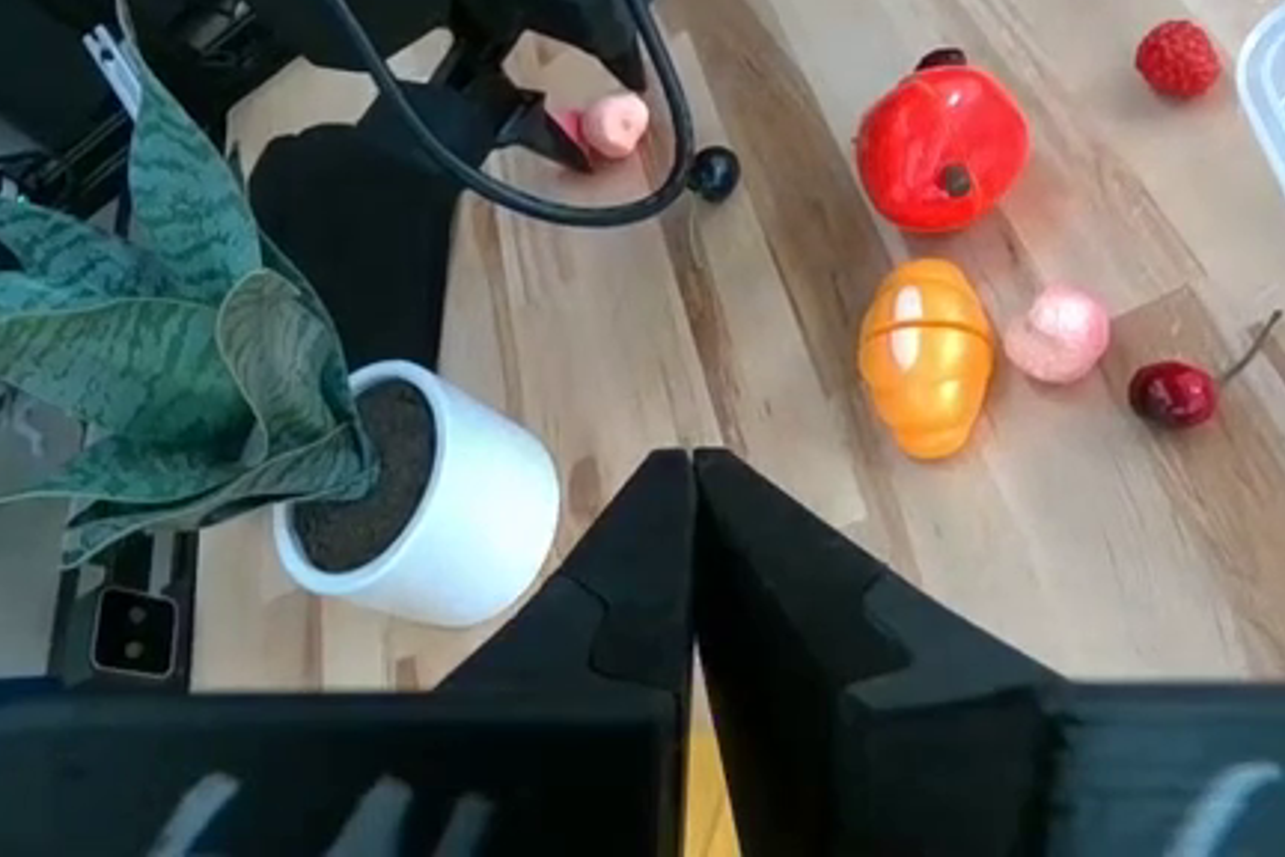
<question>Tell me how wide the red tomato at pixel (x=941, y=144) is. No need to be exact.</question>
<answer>6 centimetres</answer>
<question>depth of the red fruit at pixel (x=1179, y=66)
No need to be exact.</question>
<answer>33 centimetres</answer>
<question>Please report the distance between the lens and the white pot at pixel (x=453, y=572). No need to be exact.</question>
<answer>38 centimetres</answer>
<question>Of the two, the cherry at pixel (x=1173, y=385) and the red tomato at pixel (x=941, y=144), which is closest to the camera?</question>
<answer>the cherry</answer>
